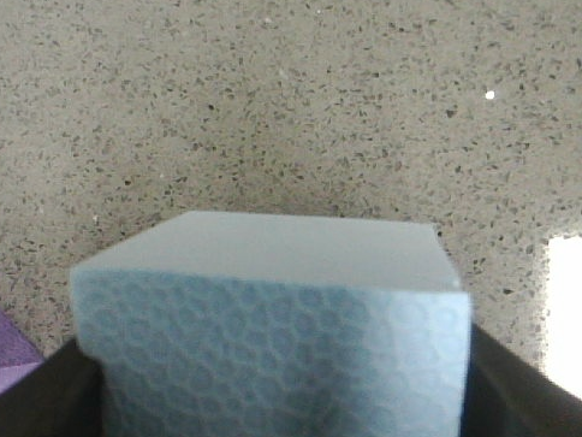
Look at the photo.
If you measured straight from point x=269, y=226 to point x=510, y=247 with a ruler, what would you get, in cm?
=> 11.9
If you measured straight from point x=364, y=179 to point x=535, y=134 with a ruler, what would you get, in cm?
=> 6.2
If you measured straight from point x=314, y=187 to point x=94, y=224 with a ruler, what would you get, in cm?
=> 9.1
